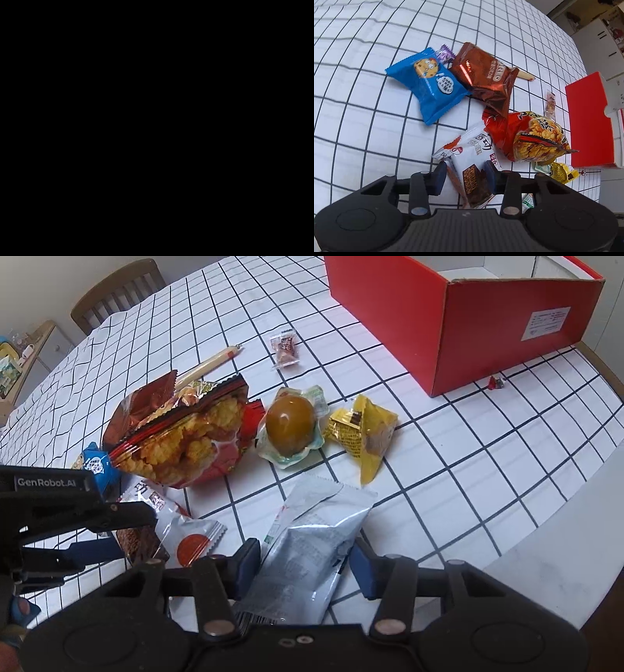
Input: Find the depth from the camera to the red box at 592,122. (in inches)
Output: roughly 9.7 inches
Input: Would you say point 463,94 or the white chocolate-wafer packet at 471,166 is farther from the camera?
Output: point 463,94
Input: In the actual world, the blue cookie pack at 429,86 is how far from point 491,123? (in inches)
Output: roughly 3.6 inches
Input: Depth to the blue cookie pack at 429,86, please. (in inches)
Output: roughly 5.8 inches
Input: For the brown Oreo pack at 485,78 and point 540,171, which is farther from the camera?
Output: point 540,171
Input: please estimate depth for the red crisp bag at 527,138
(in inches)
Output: roughly 5.3 inches
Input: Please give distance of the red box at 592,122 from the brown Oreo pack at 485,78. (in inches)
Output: roughly 9.9 inches
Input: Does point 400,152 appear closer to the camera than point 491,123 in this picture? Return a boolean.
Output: true
